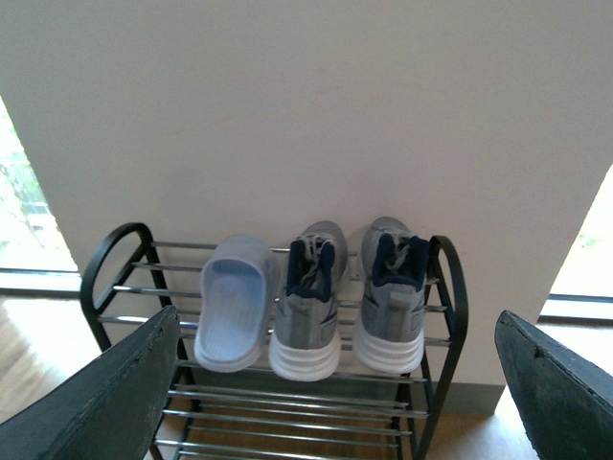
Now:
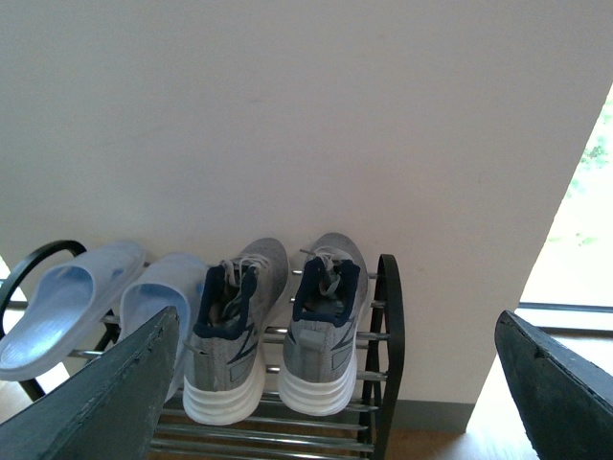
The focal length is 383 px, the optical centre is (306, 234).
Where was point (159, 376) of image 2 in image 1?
on the gripper
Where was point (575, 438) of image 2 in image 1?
on the gripper
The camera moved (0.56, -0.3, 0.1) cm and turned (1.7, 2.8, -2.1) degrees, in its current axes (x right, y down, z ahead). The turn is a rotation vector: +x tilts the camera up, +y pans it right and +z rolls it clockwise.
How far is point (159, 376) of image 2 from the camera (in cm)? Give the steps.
In image 1: it moves with the camera, so can't triangulate
Depth: about 8.7 cm
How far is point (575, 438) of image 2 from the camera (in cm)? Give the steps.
In image 1: it moves with the camera, so can't triangulate
Depth: about 7.3 cm
